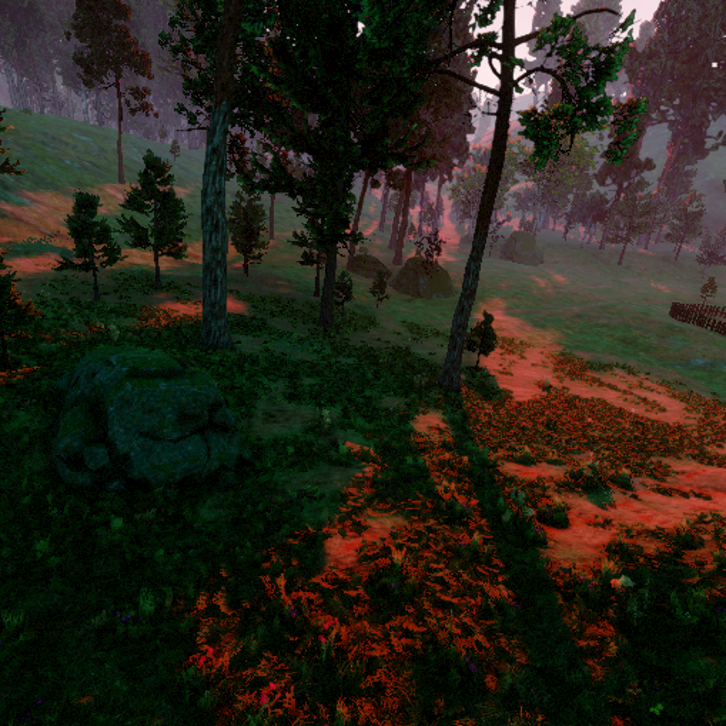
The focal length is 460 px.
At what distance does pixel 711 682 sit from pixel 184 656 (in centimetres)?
539

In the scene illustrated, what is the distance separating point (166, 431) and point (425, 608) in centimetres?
649

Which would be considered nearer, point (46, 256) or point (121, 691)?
point (121, 691)

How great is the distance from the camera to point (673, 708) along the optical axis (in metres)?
4.37

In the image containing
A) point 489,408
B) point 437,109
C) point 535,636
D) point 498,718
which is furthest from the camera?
point 437,109

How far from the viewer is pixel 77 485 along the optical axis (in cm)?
890

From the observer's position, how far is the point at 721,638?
4981 mm

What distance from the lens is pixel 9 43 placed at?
76790mm

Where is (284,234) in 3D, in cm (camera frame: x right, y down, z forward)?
(-1193, -1954, 6911)

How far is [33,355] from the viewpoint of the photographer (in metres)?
14.7

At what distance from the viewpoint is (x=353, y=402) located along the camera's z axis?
55.7 feet

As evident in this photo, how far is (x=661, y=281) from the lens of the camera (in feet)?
243

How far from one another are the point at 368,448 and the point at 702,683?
30.0 feet

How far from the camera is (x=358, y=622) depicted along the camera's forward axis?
5748mm

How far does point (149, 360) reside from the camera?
9.97 metres

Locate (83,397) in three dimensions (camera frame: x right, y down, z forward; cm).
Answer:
(-663, 80, 1077)

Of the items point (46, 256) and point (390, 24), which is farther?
point (46, 256)

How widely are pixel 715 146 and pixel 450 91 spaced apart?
5206cm

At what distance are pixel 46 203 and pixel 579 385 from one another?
51041 millimetres

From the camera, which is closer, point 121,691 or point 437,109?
point 121,691

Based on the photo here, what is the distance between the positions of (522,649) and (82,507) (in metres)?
7.65

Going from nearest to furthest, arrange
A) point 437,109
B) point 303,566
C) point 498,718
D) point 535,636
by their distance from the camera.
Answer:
1. point 498,718
2. point 535,636
3. point 303,566
4. point 437,109

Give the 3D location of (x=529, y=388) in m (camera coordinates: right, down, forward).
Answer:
(9.44, 1.43, 25.91)
